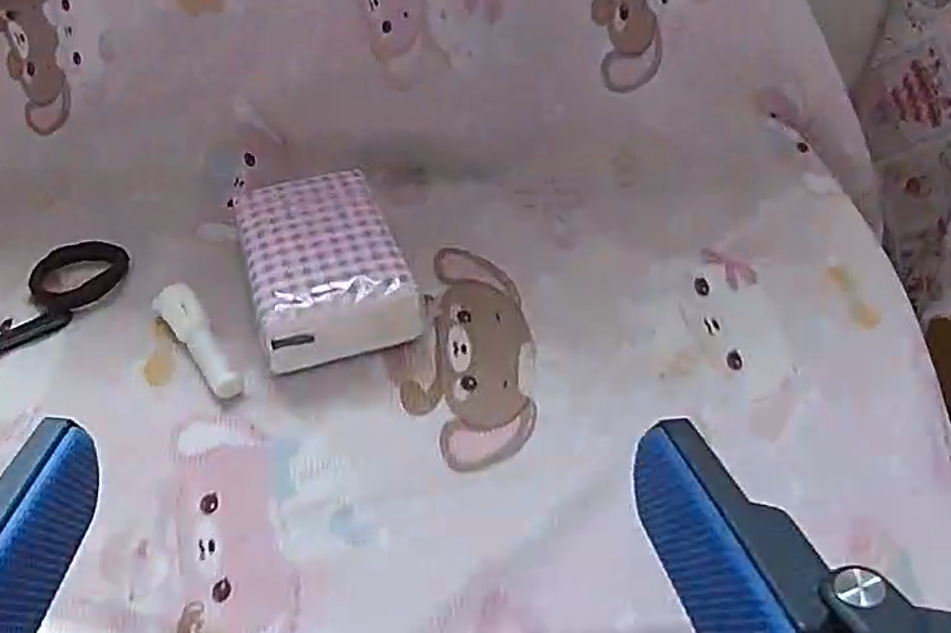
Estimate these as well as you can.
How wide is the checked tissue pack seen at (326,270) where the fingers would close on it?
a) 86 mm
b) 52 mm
b)
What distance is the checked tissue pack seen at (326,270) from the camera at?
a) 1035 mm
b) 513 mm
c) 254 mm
c)
